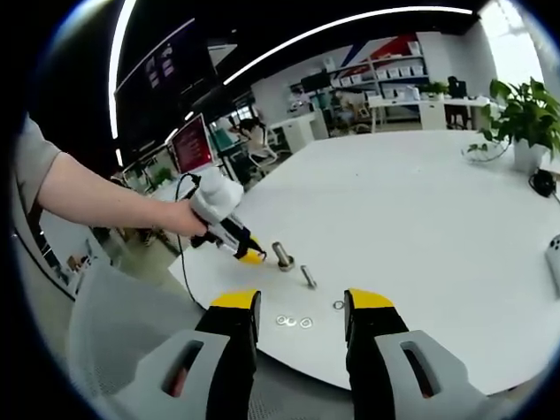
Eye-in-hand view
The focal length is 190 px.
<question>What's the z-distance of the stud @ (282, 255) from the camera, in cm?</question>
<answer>The camera is 36 cm from the stud @ (282, 255).</answer>
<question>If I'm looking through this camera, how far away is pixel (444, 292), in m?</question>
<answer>Estimated at 0.19 m.</answer>
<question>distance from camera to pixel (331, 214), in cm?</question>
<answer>That's 48 cm.</answer>
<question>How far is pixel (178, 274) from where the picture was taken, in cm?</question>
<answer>Roughly 52 cm from the viewpoint.</answer>
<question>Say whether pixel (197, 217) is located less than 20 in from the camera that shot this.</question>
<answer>yes</answer>
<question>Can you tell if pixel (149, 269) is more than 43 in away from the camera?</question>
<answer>yes</answer>
